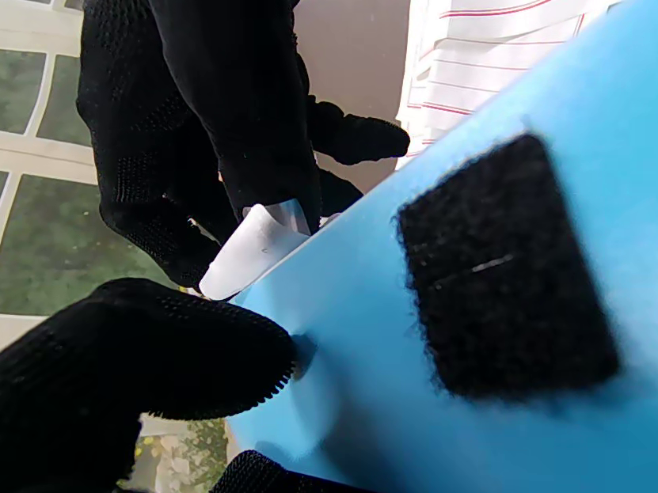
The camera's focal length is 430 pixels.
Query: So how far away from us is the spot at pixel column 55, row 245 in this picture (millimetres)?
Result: about 507mm
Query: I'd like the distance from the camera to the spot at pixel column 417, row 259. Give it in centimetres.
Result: about 6.6cm
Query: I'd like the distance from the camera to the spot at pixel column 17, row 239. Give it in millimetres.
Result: about 495mm
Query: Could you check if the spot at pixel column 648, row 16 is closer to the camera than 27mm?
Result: no
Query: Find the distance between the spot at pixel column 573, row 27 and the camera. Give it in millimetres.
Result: about 253mm
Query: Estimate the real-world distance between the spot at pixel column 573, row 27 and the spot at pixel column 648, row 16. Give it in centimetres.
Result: about 26.2cm
